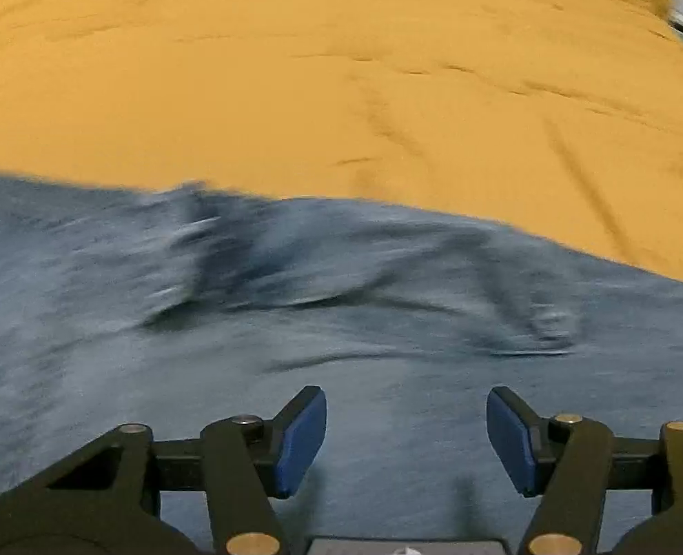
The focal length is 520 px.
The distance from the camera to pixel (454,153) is 35.3cm.
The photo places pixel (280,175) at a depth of 29.8cm.
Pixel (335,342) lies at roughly 21.6cm from the camera.
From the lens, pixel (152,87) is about 33.5cm away.
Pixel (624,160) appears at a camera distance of 40.7cm.
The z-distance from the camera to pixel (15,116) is 28.7cm.
